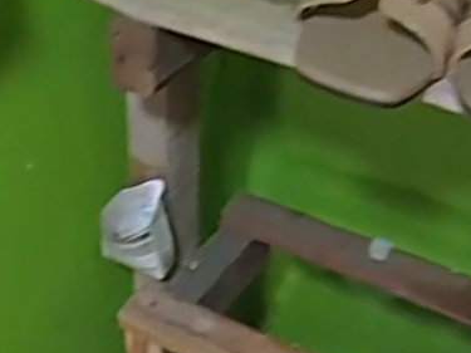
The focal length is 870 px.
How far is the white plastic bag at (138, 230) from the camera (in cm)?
72.0
